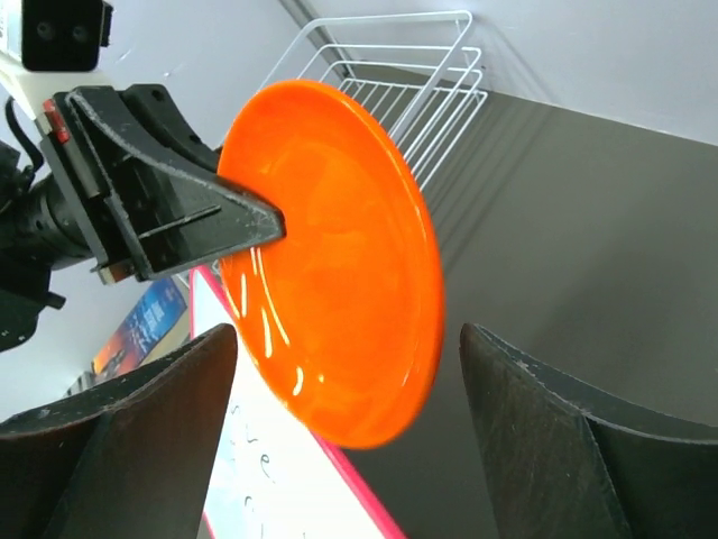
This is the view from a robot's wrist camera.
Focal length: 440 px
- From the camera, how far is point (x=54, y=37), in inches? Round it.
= 9
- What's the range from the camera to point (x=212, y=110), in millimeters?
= 705
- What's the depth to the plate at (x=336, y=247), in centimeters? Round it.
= 19
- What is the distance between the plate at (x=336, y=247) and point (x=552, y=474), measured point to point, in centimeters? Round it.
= 13
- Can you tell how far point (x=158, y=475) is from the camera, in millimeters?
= 89
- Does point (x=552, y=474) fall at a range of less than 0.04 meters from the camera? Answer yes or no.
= No.
